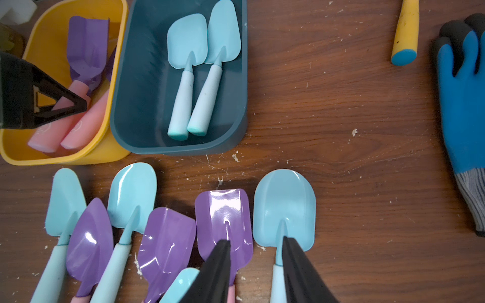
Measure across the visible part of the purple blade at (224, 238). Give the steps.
Actual size: about 6.8 cm
Endpoints: (197, 240), (252, 236)
Apparent size = sqrt((252 - 197)^2 + (240 - 236)^2) = 55 px
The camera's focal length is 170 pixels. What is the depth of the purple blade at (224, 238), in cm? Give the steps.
Depth = focal length * actual size / apparent size = 170 * 6.8 / 55 = 21.0 cm
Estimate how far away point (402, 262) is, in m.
0.185
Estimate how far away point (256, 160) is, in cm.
23.8
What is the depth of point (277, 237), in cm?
20.3
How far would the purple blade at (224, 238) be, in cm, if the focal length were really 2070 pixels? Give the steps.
Depth = focal length * actual size / apparent size = 2070 * 6.8 / 55 = 255.9 cm
